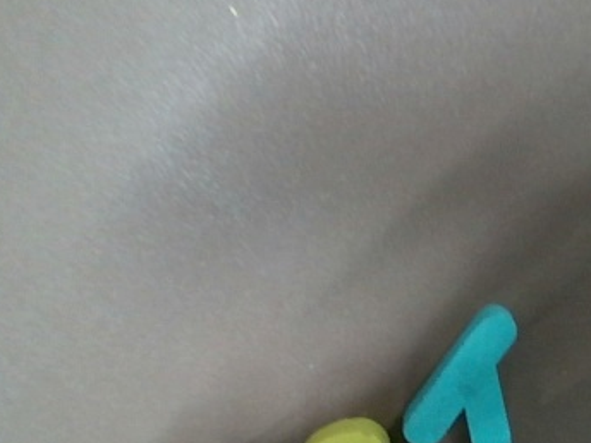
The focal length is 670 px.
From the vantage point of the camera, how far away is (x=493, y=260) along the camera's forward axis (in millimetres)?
137

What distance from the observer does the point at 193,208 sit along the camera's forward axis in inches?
5.74

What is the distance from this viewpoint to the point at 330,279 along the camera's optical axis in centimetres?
14.4

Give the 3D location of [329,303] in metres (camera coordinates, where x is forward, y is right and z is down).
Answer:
(0.145, 0.008, 0.018)

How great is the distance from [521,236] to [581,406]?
0.04 metres

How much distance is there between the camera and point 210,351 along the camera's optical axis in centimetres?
15.0

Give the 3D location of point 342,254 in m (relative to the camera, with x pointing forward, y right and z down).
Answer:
(0.142, 0.010, 0.007)

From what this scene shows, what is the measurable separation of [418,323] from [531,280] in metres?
0.03

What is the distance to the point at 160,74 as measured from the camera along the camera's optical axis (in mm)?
143

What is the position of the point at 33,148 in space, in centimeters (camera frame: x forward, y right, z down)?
(14.9, -5.4, -1.5)

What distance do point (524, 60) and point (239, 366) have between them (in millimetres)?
89

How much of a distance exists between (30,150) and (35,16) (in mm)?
27

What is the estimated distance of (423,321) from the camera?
14.2 centimetres

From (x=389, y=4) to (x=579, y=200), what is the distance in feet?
0.18

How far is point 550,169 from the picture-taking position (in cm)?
13.3

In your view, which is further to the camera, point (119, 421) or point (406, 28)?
point (119, 421)

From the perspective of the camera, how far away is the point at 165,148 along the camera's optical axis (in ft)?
0.47

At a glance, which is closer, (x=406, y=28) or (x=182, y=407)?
(x=406, y=28)

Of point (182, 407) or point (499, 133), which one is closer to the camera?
point (499, 133)

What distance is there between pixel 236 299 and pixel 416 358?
4.1cm

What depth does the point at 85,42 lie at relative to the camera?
0.472 feet
